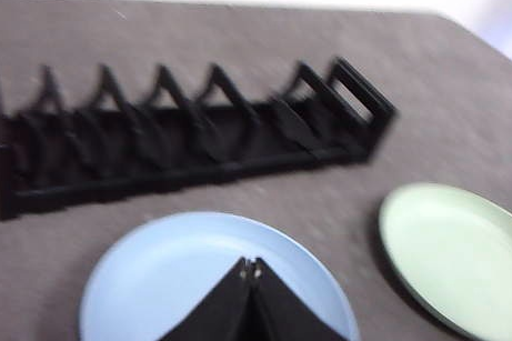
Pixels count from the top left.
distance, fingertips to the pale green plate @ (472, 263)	44.4 cm
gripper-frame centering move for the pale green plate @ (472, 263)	right: 22.4 cm; down: 19.3 cm
